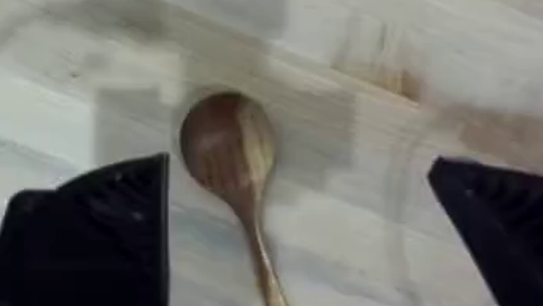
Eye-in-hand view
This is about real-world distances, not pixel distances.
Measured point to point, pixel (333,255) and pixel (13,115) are twenty-seven centimetres apart.
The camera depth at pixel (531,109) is forty-eight centimetres.
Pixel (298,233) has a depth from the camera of forty-six centimetres.
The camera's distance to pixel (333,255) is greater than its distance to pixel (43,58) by seven centimetres.
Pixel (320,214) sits forty-six centimetres from the camera.
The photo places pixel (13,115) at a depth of forty centimetres.
